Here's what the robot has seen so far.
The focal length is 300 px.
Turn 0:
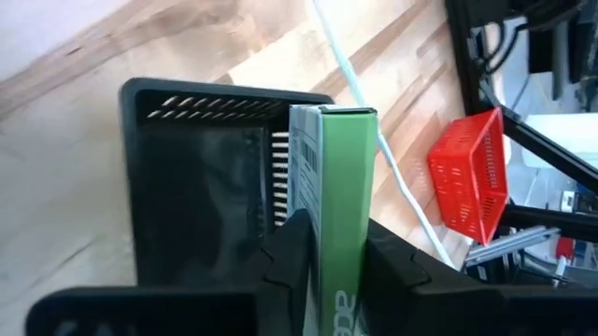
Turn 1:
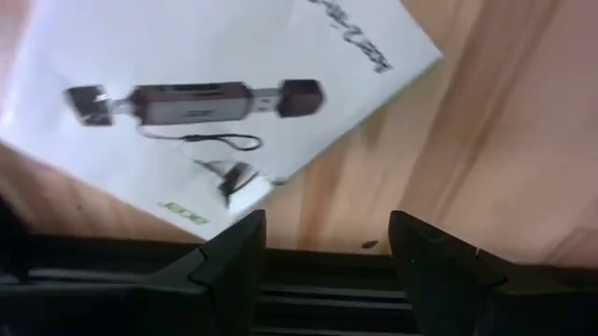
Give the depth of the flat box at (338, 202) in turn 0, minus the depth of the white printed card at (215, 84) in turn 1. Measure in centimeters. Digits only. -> -3.5
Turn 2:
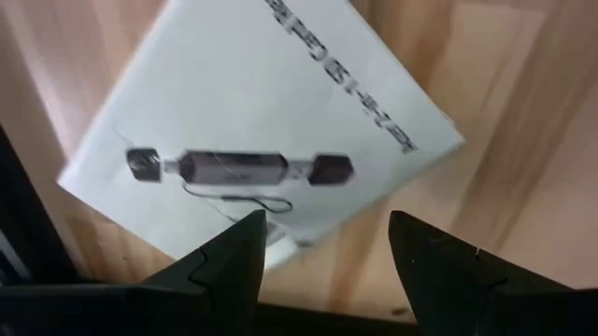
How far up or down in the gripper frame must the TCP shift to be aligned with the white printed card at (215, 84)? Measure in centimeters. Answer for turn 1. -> 4.8 up
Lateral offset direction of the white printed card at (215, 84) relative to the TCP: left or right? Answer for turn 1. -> left
